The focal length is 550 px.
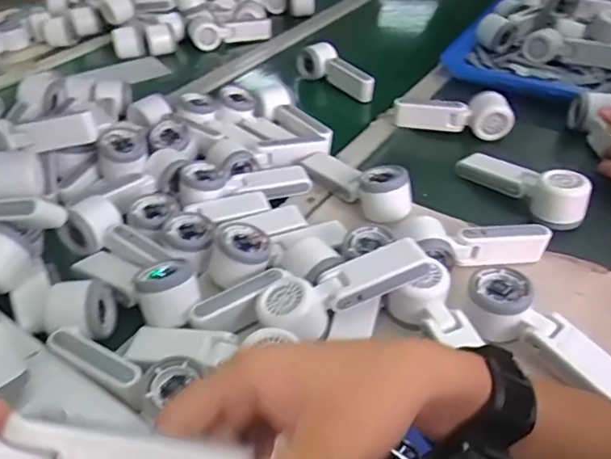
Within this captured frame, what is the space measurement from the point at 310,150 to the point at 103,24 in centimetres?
66.2

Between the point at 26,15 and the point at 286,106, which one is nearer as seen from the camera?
the point at 286,106

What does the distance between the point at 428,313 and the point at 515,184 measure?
0.856ft

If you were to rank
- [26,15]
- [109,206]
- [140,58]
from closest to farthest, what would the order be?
[109,206], [140,58], [26,15]

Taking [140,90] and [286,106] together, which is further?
[140,90]

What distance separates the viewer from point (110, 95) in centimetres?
84.7

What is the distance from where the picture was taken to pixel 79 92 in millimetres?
848

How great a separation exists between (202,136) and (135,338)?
35.1 centimetres

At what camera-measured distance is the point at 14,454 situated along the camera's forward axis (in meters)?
0.195

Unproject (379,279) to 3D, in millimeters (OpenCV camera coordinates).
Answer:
(68, 46, 508)

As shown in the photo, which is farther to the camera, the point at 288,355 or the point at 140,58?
the point at 140,58

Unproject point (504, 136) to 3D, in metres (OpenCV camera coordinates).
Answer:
(0.298, -0.140, 0.839)

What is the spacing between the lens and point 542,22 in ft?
3.707

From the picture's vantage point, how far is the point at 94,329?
20.03 inches

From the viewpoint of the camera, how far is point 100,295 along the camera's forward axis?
1.750ft

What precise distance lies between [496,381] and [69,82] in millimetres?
790

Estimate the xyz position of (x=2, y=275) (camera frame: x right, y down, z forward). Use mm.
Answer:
(-310, 48, 544)

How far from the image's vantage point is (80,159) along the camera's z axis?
698 mm

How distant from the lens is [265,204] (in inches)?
26.34

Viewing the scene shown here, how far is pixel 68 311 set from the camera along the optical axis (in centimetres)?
50.7

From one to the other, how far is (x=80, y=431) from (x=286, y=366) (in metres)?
0.090

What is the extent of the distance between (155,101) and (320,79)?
30.5 centimetres

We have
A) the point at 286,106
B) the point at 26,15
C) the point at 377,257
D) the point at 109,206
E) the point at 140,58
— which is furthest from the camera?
the point at 26,15
